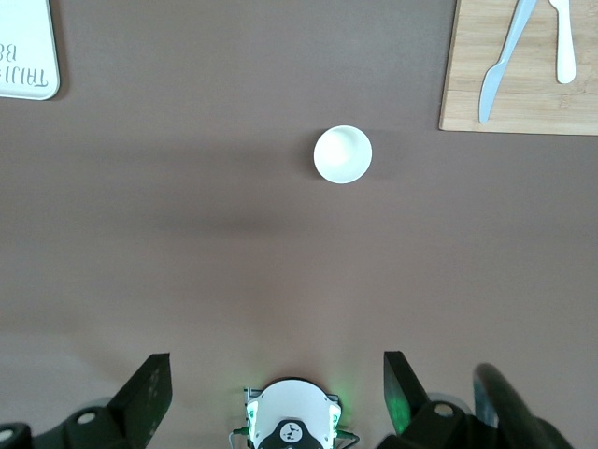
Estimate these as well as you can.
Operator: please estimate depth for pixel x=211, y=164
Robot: Roughly 56.8 cm.
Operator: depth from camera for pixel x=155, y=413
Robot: Roughly 13.2 cm.
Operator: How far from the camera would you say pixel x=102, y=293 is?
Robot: Roughly 65.4 cm.
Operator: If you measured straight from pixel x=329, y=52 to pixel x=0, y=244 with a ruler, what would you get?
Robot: Roughly 64.0 cm.
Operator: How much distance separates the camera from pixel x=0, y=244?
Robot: Roughly 62.6 cm.
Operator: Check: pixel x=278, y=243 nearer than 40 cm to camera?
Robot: No.
